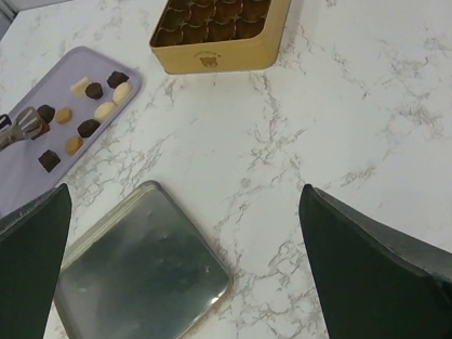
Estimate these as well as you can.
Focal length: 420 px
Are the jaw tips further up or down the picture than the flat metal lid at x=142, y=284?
up
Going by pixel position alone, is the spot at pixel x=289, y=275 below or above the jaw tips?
below
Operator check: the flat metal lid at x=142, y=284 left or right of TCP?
left
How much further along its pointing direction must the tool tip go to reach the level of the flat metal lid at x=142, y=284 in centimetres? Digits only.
10.3
